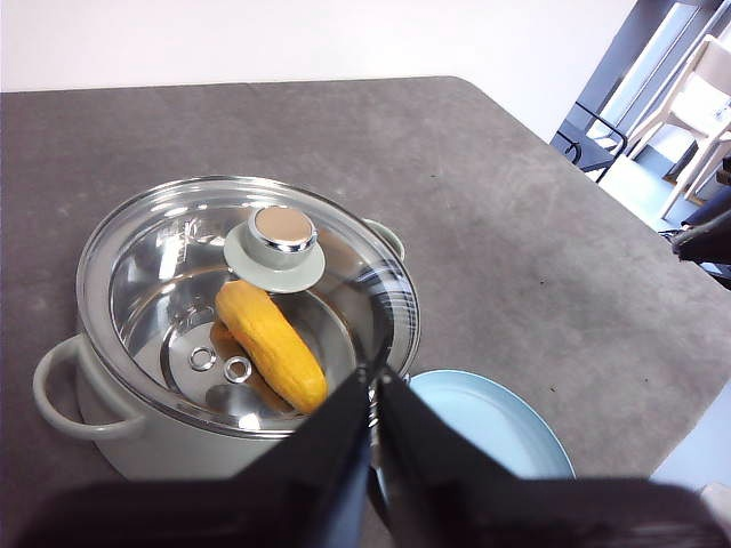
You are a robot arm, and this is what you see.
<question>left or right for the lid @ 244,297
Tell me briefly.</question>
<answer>I'd say left.</answer>
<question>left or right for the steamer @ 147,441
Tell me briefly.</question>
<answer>I'd say left.</answer>
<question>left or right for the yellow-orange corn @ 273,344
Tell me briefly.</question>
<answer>I'd say left.</answer>
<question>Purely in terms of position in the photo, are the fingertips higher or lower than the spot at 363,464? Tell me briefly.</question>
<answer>In the photo, the fingertips appear higher than the spot at 363,464.</answer>
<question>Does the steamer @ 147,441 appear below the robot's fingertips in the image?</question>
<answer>Yes.</answer>
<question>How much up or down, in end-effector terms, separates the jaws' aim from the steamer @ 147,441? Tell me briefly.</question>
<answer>Moving 5.1 inches down aligns it.</answer>
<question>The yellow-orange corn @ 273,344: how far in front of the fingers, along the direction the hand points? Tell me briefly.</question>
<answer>Roughly 9.8 inches.</answer>
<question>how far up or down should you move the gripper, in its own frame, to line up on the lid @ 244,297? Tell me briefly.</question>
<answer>You'd move 3.7 inches down.</answer>
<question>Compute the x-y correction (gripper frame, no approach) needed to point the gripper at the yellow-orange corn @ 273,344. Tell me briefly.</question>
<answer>The gripper should go 3.1 inches left and 4.8 inches down.</answer>
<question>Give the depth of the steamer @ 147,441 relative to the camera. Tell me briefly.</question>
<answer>12.2 inches or so.</answer>
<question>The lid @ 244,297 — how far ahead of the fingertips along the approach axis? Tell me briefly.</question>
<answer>Something like 10.9 inches.</answer>
